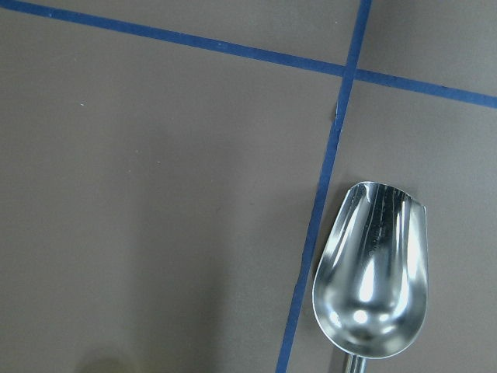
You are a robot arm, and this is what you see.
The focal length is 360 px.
Could a parallel gripper set to 7 centimetres close around the steel scoop @ x=373, y=272? Yes or no?
No

Sanity check: how long is the steel scoop @ x=373, y=272 really, in cm? Answer in a sentence.
The longest visible dimension of the steel scoop @ x=373, y=272 is 15.4 centimetres.

depth of the steel scoop @ x=373, y=272
Give it in cm. Answer in a sentence.
The camera sees the steel scoop @ x=373, y=272 at a depth of 32.2 centimetres.

